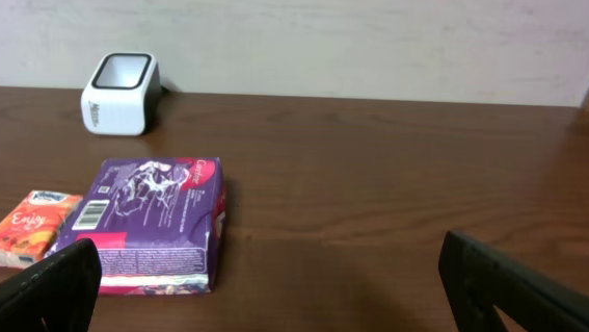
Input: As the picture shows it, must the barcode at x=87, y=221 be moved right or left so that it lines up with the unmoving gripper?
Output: Right.
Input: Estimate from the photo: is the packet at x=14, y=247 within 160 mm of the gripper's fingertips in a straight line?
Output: No.
